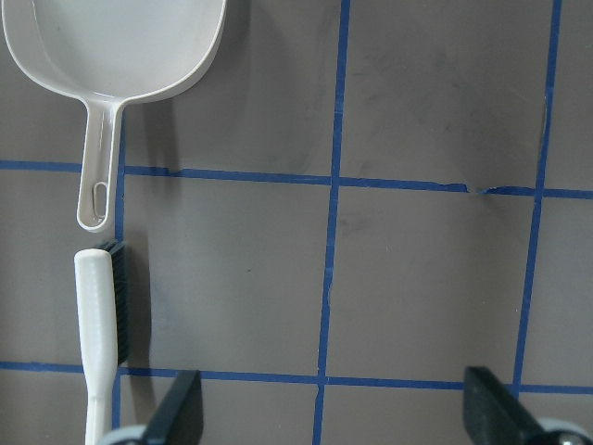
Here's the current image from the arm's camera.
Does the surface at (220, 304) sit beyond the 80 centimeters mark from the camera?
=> No
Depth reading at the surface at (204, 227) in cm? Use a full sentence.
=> The camera is separated from the surface at (204, 227) by 49.3 centimeters.
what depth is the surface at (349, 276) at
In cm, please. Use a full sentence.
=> By my estimate, the surface at (349, 276) is 50.2 centimeters from the camera.
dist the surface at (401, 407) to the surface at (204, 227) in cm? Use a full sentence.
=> Measured point to point, the surface at (401, 407) and the surface at (204, 227) are 32.1 centimeters apart.
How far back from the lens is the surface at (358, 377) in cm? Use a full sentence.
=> By my estimate, the surface at (358, 377) is 51.5 centimeters from the camera.
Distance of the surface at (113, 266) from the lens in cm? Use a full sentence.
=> Looking through the camera, the surface at (113, 266) is about 46.7 centimeters away.
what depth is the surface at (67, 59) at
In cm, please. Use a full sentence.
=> The z-distance from the camera to the surface at (67, 59) is 47.1 centimeters.
